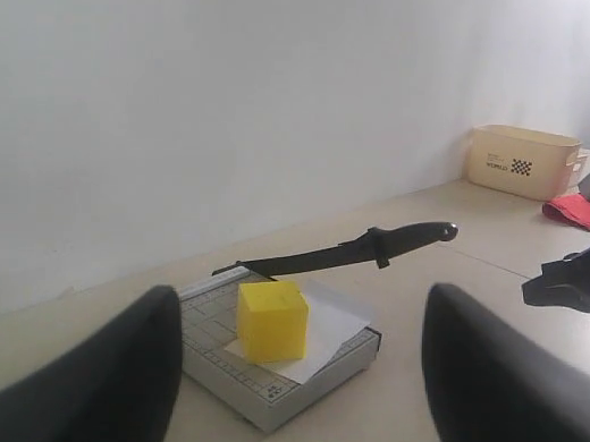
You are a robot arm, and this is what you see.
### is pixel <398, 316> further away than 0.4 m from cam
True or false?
True.

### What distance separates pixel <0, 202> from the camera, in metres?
Around 0.633 m.

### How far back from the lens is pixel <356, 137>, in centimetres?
Around 108.2 cm.

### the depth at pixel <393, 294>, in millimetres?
Around 816 mm.

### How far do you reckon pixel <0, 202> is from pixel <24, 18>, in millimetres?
Around 206 mm.

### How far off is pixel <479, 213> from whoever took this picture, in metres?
Around 1.214 m.

